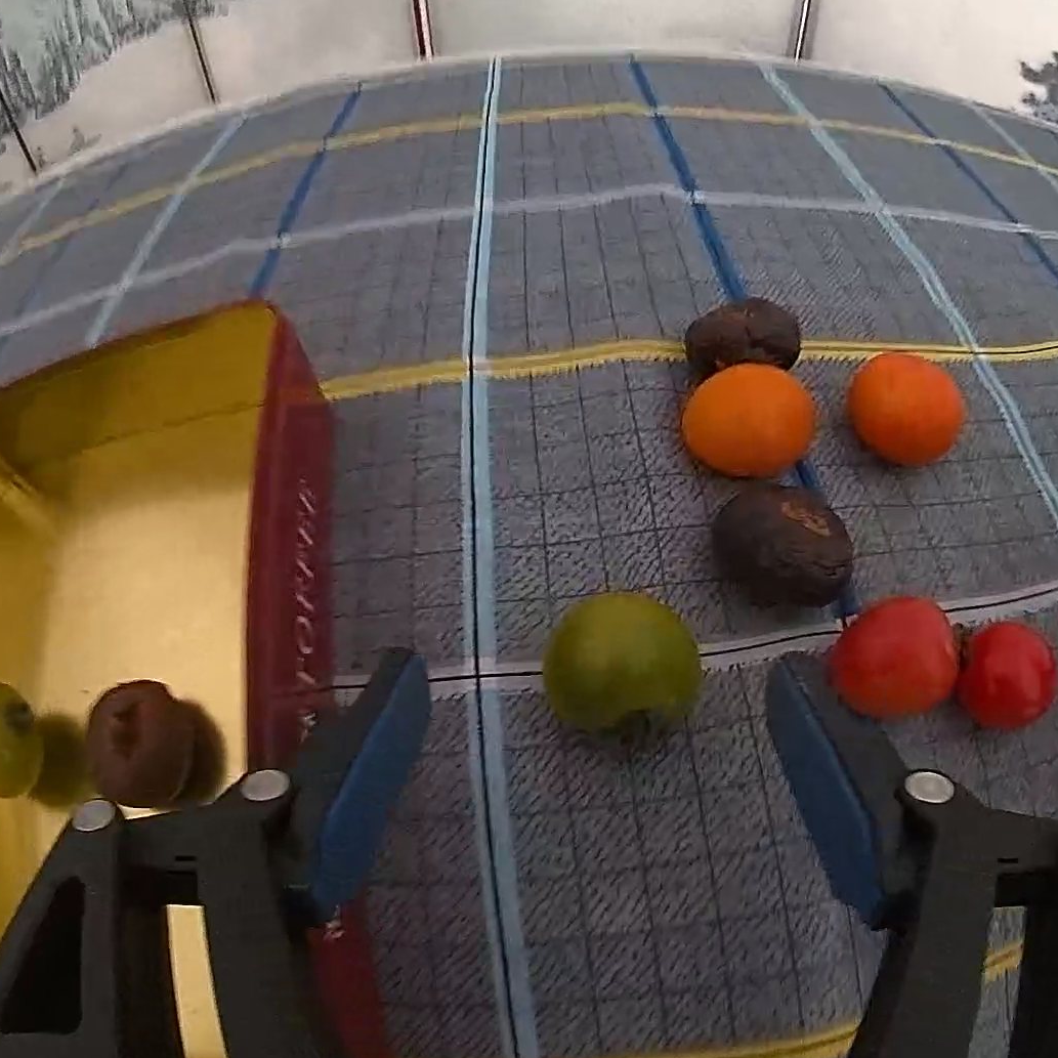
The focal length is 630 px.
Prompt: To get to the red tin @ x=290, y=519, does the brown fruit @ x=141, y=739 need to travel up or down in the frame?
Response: up

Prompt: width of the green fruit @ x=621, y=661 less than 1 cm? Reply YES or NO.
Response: NO

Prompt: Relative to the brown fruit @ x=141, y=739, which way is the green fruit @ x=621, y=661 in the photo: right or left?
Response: right

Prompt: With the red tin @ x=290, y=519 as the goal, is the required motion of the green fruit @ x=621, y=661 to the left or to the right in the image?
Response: left

